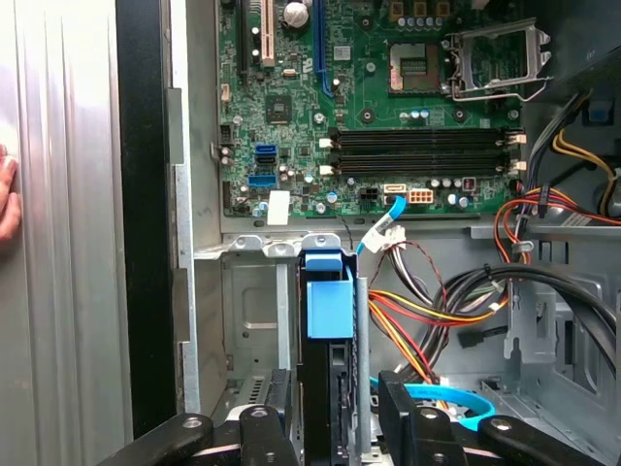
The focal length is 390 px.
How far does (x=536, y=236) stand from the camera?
0.285 m

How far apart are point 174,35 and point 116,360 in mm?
289

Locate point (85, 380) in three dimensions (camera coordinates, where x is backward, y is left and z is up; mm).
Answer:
(-340, 201, -127)

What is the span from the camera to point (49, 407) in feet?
1.116

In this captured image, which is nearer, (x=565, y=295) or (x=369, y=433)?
(x=369, y=433)

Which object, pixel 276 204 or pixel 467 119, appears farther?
pixel 467 119

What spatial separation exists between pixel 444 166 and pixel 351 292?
0.176 meters

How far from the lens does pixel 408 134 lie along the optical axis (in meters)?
0.305

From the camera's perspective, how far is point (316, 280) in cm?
17.5

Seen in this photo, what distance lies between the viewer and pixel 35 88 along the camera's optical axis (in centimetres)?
32.9

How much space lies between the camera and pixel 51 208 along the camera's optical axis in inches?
13.12

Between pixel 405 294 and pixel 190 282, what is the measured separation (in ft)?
0.688

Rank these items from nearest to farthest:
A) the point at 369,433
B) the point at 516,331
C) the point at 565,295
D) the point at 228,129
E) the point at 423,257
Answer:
the point at 369,433 < the point at 565,295 < the point at 516,331 < the point at 228,129 < the point at 423,257

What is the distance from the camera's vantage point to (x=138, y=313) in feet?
0.516

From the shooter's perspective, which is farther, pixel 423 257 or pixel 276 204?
pixel 423 257

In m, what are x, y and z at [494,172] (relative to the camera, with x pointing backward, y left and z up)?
(-0.304, -0.147, 0.053)

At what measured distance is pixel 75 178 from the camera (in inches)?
13.08

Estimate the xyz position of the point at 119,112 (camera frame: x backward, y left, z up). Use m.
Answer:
(-0.155, 0.078, 0.051)

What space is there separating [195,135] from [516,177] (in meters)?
0.250

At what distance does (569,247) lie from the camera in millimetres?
254

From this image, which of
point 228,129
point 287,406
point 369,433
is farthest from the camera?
point 228,129

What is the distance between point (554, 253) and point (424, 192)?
0.102 m

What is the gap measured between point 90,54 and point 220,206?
17.6 centimetres
